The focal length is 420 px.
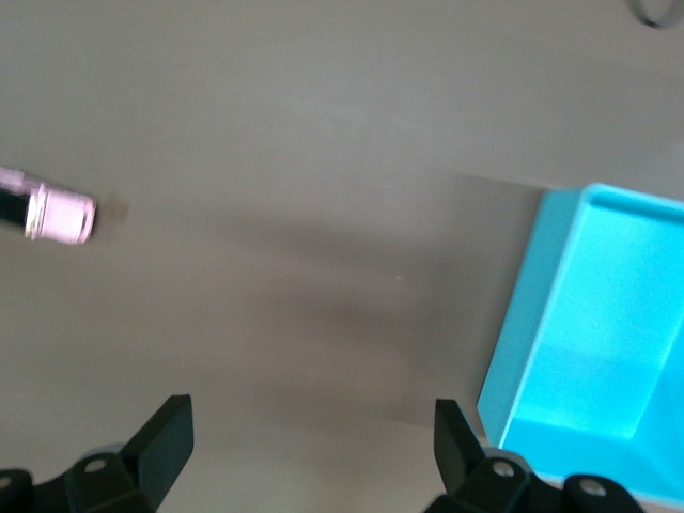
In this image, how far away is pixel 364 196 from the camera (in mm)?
487

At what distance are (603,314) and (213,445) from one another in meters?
0.54

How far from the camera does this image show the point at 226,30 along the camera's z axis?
45.0cm

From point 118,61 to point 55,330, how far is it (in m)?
0.34

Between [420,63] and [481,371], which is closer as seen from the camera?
[420,63]

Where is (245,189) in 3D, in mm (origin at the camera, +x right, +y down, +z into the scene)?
(-117, -81, 486)

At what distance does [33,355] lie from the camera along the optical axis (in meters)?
0.53

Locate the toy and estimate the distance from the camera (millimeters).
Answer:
[58, 217], 465 millimeters

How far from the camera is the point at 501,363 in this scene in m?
0.49

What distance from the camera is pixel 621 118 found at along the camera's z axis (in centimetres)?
46.6

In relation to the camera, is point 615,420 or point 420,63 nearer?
point 420,63

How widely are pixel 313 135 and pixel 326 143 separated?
1.7 cm

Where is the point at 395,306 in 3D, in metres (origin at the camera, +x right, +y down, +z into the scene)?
(0.064, 0.060, 0.515)

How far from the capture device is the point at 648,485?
0.47m

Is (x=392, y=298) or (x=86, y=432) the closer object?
(x=392, y=298)

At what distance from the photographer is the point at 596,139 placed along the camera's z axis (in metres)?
0.47

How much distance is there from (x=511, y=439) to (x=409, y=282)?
23.0cm

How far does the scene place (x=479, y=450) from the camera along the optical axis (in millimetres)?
115
